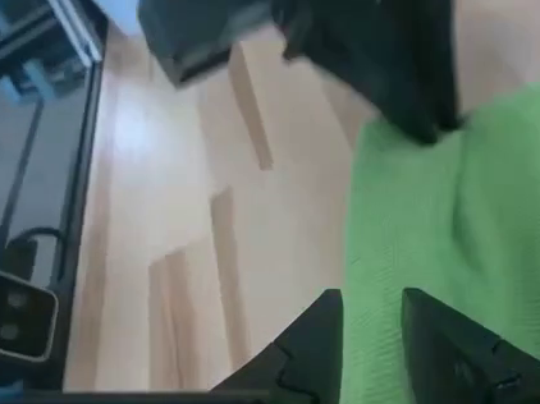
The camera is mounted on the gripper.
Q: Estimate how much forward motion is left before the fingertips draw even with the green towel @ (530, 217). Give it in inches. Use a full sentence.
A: Looking down the gripper's axis, the fingertips are behind the green towel @ (530, 217) by 2.3 inches.
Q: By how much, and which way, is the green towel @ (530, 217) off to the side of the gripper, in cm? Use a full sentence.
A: The side-to-side move that centers the gripper on the green towel @ (530, 217) is 6.7 centimeters right.
